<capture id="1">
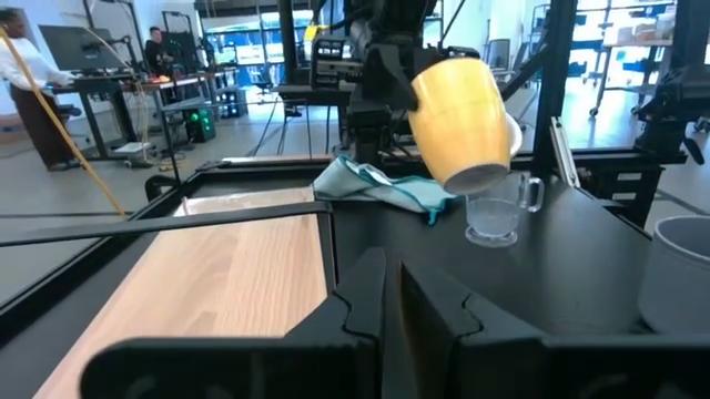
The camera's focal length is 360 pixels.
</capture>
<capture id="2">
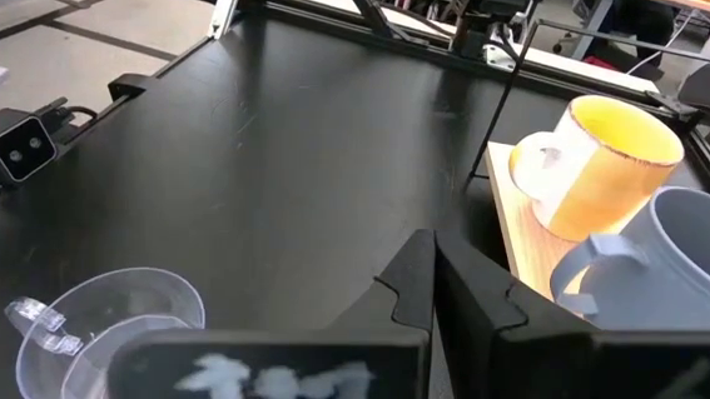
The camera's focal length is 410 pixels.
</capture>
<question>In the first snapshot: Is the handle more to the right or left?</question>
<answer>right</answer>
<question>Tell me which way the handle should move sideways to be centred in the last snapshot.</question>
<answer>right</answer>
